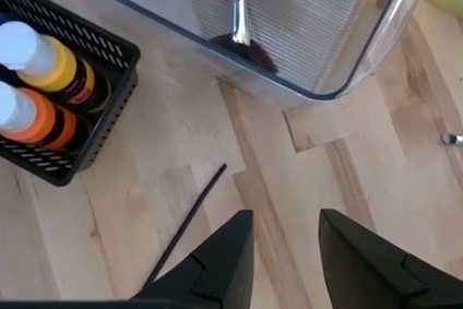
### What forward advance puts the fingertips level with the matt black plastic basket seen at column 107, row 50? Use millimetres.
Approximately 192 millimetres

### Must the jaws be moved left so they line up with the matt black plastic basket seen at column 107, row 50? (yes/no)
Yes

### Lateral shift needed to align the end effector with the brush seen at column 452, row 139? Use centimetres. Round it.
Right 15 centimetres

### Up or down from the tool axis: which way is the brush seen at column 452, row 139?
Down

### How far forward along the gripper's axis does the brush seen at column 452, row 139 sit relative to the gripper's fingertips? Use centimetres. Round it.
Approximately 20 centimetres

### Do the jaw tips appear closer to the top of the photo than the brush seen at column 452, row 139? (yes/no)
No

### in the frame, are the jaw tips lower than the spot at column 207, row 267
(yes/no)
No

